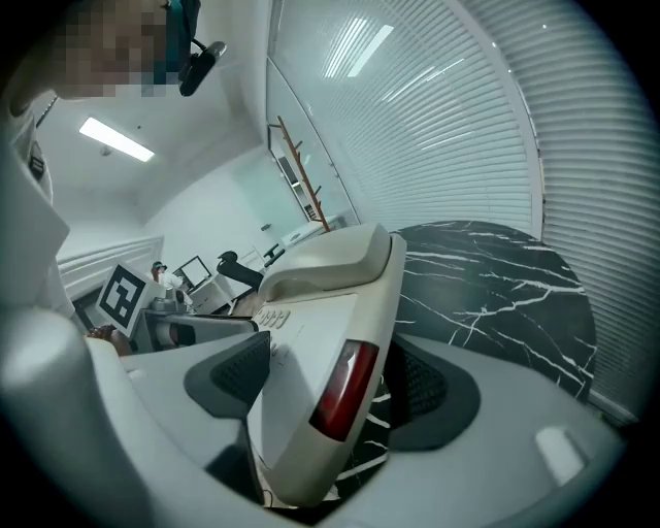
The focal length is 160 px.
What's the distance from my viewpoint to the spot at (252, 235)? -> That's 305.8 cm.
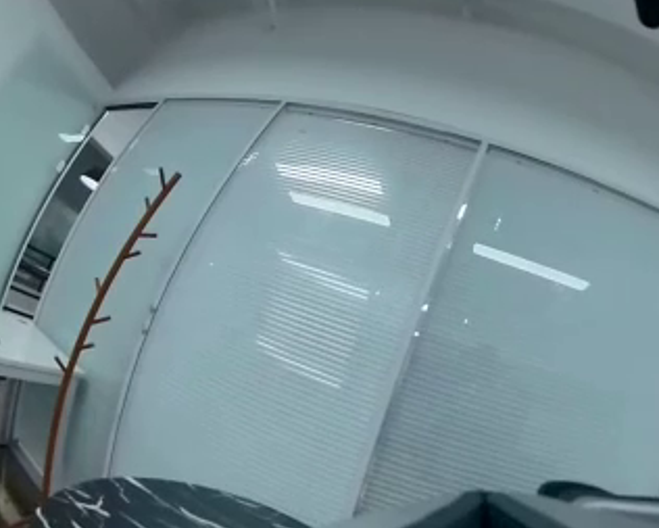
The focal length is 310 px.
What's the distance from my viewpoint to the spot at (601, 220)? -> That's 105.0 cm.
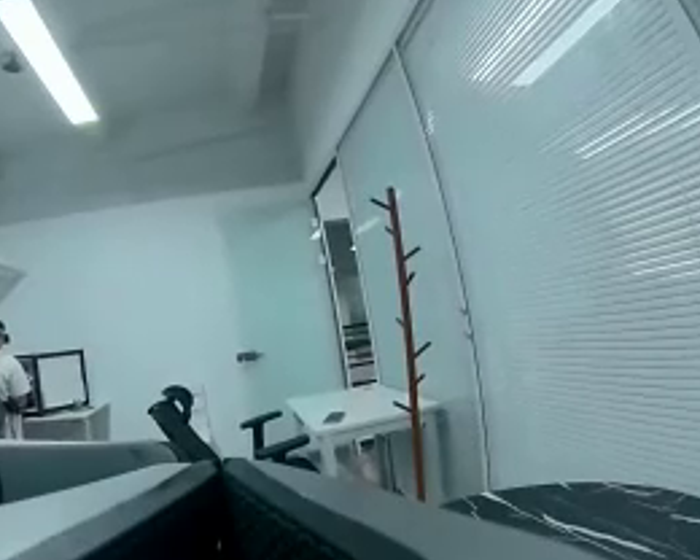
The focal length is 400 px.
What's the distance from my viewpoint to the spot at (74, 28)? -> That's 214.3 cm.
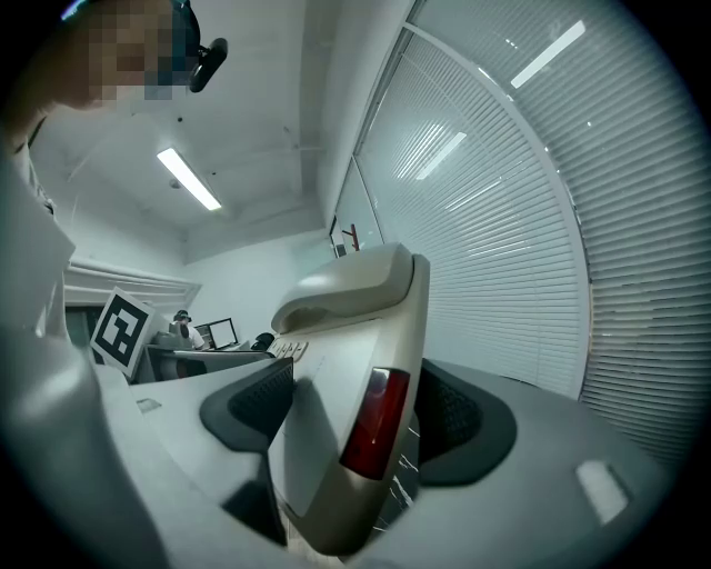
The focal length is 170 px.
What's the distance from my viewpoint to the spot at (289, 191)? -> That's 326.8 cm.
